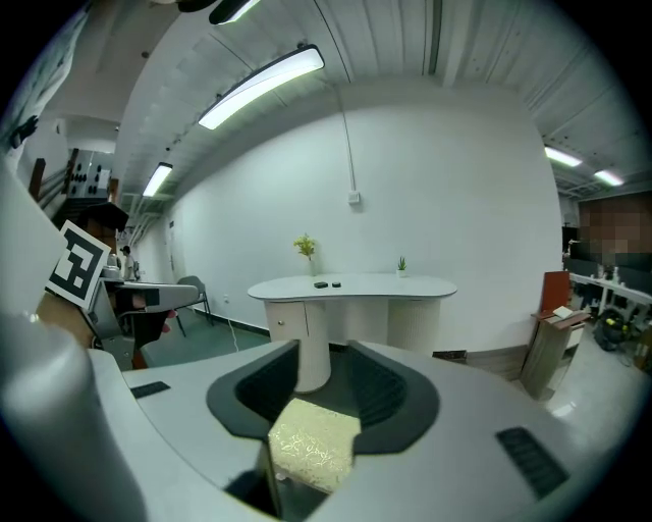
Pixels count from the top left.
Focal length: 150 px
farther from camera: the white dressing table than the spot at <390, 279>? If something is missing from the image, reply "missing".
no
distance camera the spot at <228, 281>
roughly 1723 millimeters
